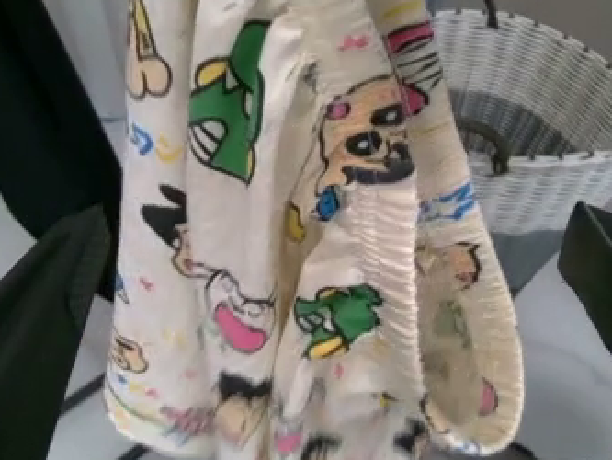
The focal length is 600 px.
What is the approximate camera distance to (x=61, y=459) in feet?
2.976

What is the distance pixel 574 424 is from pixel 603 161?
0.478 m

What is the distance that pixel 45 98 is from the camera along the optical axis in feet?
1.616

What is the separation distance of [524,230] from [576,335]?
15.04 inches

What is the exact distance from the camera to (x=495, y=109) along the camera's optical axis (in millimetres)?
1006

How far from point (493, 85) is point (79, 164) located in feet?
2.288

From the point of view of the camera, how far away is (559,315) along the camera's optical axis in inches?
43.78

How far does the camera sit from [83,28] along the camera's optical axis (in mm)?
1279

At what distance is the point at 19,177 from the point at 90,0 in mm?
848

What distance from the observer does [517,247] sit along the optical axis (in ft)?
2.775

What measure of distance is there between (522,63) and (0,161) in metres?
0.750

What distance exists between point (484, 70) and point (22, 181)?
0.721m

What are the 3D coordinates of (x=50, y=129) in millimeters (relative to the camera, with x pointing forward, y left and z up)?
(508, 221, 86)

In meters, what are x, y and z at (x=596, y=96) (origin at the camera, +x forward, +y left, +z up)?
(0.862, -0.412, 0.189)

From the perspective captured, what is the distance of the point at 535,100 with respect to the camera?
3.117 ft

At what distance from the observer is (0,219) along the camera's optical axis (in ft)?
4.056

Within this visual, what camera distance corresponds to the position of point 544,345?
1.069 meters

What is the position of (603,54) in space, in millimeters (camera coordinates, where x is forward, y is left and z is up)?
(1392, -682, 402)
